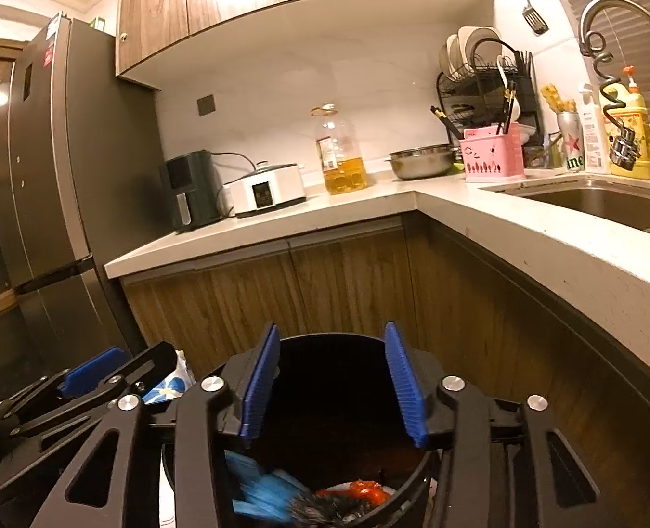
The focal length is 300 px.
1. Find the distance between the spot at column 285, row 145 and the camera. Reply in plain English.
Along the camera's viewing axis, the spot at column 285, row 145 is 117.7 centimeters out.
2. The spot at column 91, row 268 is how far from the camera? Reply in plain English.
The spot at column 91, row 268 is at a depth of 71.5 centimeters.
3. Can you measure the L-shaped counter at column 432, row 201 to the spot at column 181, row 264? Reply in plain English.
distance from the L-shaped counter at column 432, row 201 to the spot at column 181, row 264 is roughly 68.0 centimeters
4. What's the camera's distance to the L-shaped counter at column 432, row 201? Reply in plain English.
The depth at the L-shaped counter at column 432, row 201 is 52.4 centimeters.
